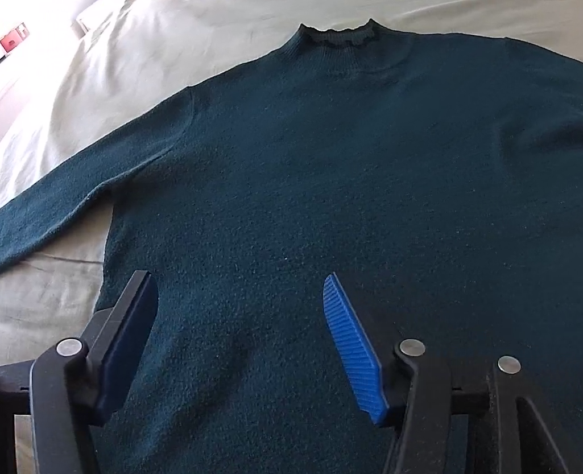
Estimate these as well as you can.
**Give the pixel coordinates of a bed.**
x=136, y=61

**Who's farther from the camera here, the point at x=499, y=337 or the point at x=186, y=58?**
It would be the point at x=186, y=58.

**Figure out whether the point at x=260, y=453 or the point at x=52, y=159 is nearer the camera.**
Closer: the point at x=260, y=453

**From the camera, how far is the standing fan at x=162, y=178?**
The camera can't see the standing fan from here.

